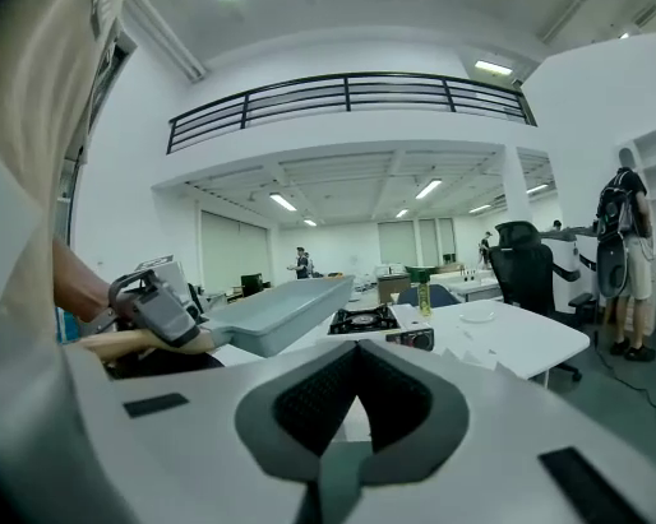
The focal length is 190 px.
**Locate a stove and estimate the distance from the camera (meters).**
column 365, row 319, 0.60 m

